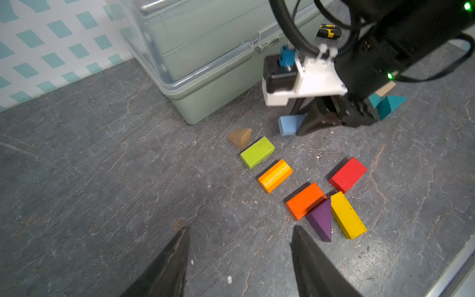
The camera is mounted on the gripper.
How far in front of the tool tip does the yellow block located at (350, 223) sit along the tool axis, ignoring sideways offset? Give it in inches.
4.3 inches.
What is the depth gap between the gripper fingertips and the purple triangular prism located at (319, 217), along the approach direction only? Give it in inches.
4.3 inches.
does the gripper need to shift left to line up with the yellow block located at (350, 223)
No.
